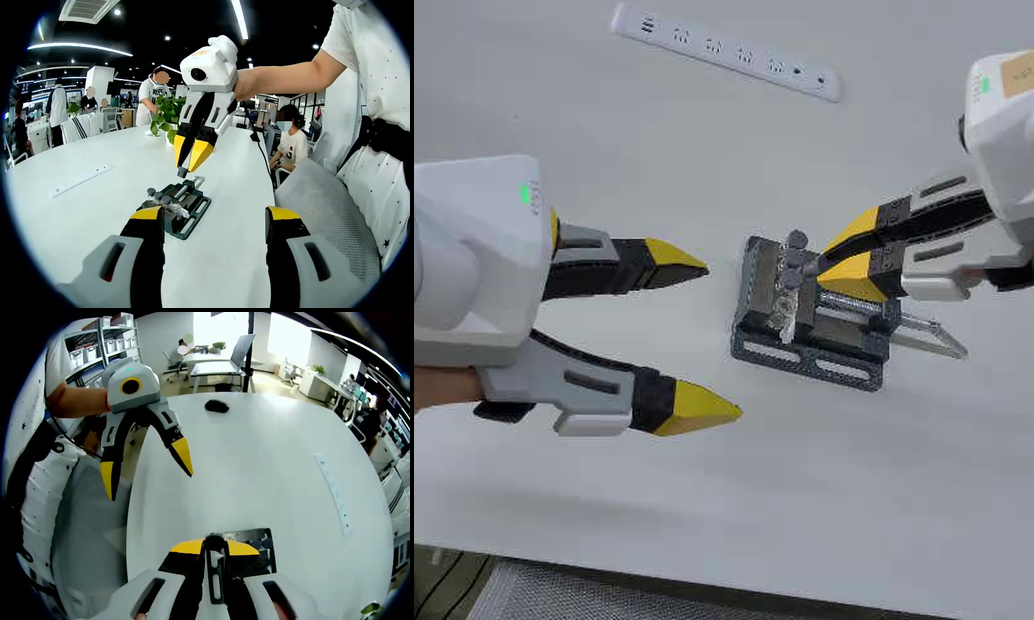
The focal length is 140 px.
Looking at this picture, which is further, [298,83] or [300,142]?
[300,142]

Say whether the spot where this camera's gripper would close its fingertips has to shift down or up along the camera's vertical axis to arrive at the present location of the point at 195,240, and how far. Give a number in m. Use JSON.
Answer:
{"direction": "down", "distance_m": 0.120}

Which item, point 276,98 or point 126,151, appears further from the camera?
point 276,98

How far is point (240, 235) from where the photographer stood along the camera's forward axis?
0.810 ft

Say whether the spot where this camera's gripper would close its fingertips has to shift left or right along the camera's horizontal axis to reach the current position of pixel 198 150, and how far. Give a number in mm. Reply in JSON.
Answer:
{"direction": "left", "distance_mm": 21}

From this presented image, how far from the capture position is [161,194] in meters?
0.25

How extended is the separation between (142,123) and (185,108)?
1.40m

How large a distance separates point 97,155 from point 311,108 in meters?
4.89

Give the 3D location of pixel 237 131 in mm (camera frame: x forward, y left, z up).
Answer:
(1475, -289, 208)

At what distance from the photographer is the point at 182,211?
0.810 feet

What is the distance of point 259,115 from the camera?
4.32 m

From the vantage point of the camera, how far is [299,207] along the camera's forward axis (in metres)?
0.28

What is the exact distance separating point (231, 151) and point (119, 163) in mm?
616

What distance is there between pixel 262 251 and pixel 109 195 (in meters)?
0.40

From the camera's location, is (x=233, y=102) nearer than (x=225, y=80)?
No

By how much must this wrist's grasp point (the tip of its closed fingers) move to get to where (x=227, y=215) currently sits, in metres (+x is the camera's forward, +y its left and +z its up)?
(0.189, -0.037, -0.103)

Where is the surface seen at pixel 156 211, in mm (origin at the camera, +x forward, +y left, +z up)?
(92, 43, -47)

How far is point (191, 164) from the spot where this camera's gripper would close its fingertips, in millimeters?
86

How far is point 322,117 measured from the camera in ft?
5.72

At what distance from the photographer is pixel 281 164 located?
1.17m

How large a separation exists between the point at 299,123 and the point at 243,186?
3.202 ft

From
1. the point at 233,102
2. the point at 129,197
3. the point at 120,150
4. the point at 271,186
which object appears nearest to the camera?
the point at 233,102

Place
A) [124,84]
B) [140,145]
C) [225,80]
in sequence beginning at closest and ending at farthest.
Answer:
[225,80] < [140,145] < [124,84]

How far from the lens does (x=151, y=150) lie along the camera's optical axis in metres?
0.65

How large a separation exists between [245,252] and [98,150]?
2.545 feet

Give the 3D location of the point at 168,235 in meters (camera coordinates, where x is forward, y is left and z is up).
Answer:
(0.224, 0.086, -0.171)

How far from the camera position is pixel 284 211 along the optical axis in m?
0.09
